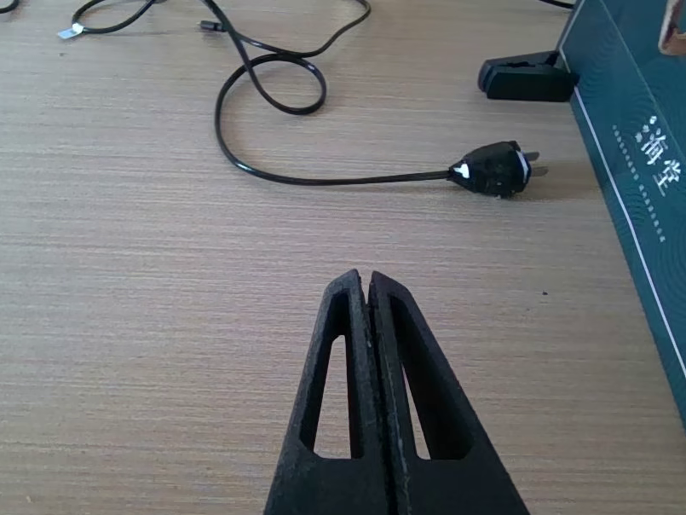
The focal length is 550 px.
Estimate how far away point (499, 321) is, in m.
0.280
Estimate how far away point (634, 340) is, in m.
0.277
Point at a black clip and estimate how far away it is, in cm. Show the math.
Location: (519, 78)
Edges: (479, 76), (577, 76)
Size in the image = 577 − 479 = 98 px
Physical size ≈ 6.4 cm
Depth = focal length × physical size / size in the image = 550 × 6.4 / 98 = 35.9 cm
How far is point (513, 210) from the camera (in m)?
0.322
